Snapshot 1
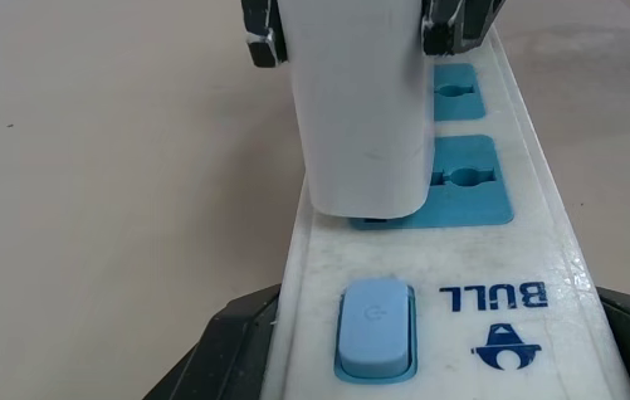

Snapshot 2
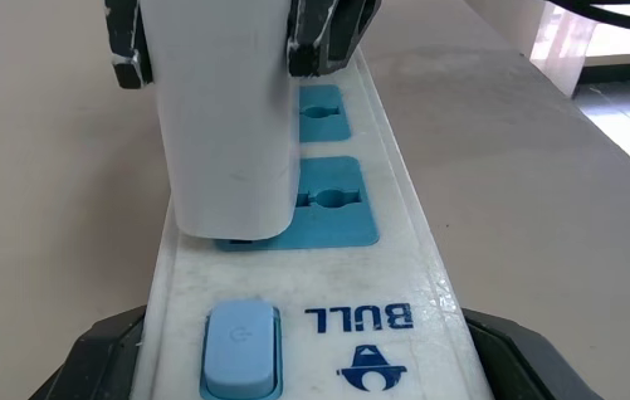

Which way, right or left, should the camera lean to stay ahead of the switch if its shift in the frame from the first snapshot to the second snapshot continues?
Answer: left
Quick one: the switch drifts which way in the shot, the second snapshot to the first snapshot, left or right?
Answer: right
